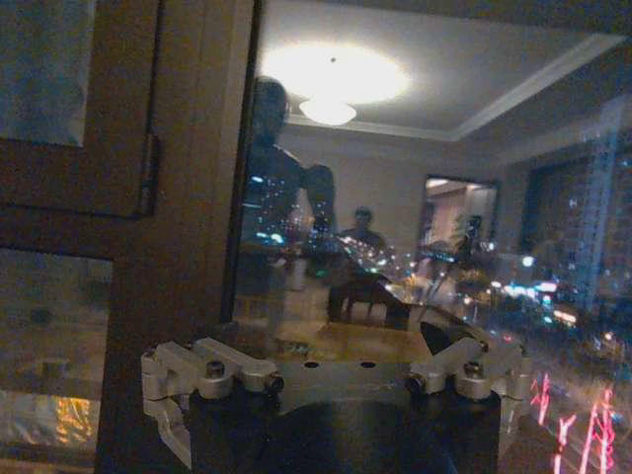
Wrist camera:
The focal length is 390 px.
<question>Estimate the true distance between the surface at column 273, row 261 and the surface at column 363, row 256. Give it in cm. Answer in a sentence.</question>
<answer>A straight line from the surface at column 273, row 261 to the surface at column 363, row 256 would be 12.2 cm long.</answer>
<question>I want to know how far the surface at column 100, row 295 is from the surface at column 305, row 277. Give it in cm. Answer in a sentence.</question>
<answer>The surface at column 100, row 295 and the surface at column 305, row 277 are 26.5 cm apart.</answer>
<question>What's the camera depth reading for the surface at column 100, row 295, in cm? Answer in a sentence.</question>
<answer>The surface at column 100, row 295 appears at a camera distance of 49.0 cm.</answer>
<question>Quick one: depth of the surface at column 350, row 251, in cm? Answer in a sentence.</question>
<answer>Measured from the camera, the surface at column 350, row 251 is 52.3 cm away.</answer>
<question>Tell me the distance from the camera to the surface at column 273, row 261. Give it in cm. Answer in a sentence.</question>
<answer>The surface at column 273, row 261 sits 52.1 cm from the camera.</answer>
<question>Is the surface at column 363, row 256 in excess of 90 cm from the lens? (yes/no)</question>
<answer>No.</answer>
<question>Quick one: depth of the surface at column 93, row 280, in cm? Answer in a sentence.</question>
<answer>The surface at column 93, row 280 appears at a camera distance of 48.7 cm.</answer>
